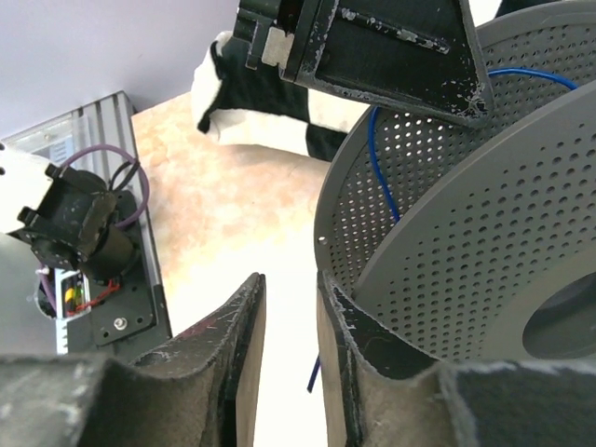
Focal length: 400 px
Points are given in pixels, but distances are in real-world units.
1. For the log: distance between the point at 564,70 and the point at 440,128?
~0.052 m
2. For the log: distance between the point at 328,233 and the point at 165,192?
~0.403 m
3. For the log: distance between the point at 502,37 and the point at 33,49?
~0.631 m
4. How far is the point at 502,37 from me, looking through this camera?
~0.146 m
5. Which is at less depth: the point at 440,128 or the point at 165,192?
The point at 440,128
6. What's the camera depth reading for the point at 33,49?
~0.561 m
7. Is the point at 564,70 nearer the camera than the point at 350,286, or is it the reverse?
The point at 564,70
